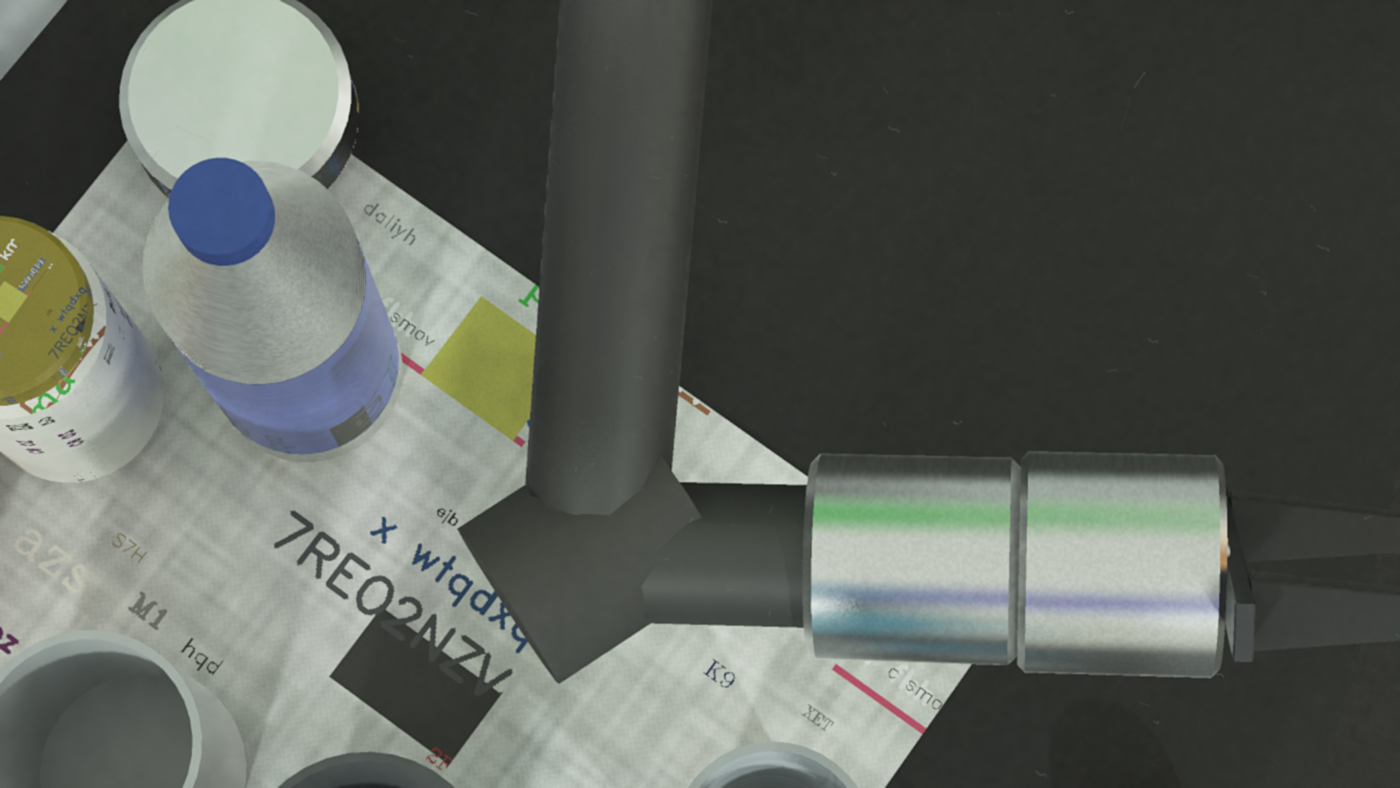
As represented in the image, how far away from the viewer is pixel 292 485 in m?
1.045

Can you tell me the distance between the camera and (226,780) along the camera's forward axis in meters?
0.980

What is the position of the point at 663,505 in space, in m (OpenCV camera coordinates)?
(-0.011, 0.035, 0.887)

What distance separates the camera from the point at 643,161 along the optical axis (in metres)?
0.856

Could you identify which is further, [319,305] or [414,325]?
[414,325]

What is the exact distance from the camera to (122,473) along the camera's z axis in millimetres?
1045

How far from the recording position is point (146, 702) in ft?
3.356

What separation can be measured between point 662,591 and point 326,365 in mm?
136

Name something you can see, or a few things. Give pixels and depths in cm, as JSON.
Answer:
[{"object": "bottle", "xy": [274, 307], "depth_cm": 88.1}]

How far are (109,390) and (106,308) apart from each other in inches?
1.48

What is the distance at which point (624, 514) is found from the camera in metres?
0.887

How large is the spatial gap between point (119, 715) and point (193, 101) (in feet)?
0.736

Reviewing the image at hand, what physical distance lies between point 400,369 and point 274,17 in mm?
138

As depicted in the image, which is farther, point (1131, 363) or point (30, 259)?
point (1131, 363)

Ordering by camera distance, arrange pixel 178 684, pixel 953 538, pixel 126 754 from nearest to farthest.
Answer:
pixel 953 538, pixel 178 684, pixel 126 754

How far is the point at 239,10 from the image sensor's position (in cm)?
104.8

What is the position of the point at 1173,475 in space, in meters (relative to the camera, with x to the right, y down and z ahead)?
(0.145, 0.025, 0.873)

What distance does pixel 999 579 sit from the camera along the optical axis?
2.843ft
